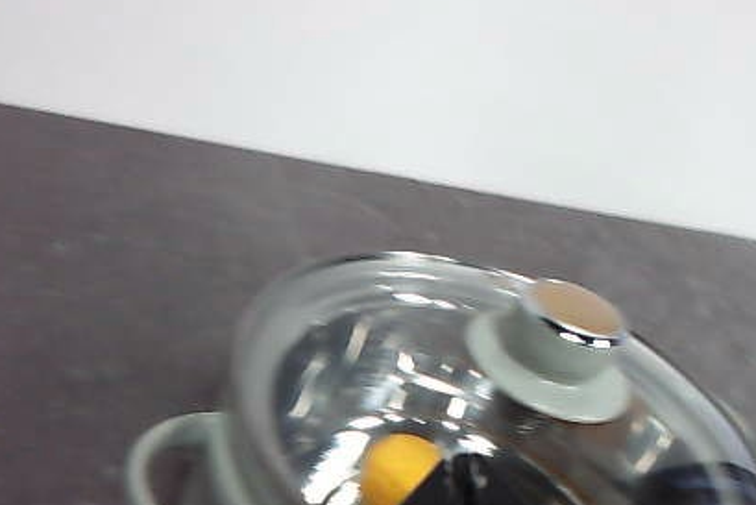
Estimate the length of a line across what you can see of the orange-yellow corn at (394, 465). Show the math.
Real size: about 4.0 cm
Opposite edges: (358, 503), (421, 437)
Apparent size = sqrt((421 - 358)^2 + (503 - 437)^2) = 91 px
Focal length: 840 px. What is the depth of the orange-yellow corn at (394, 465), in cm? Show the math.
Distance = focal length * real size / apparent size = 840 * 4.0 / 91 = 36.9 cm
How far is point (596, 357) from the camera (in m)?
0.312
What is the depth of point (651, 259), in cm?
94.9
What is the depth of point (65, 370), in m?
0.479
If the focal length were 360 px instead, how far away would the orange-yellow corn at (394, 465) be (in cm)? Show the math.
Distance = focal length * real size / apparent size = 360 * 4.0 / 91 = 15.8 cm
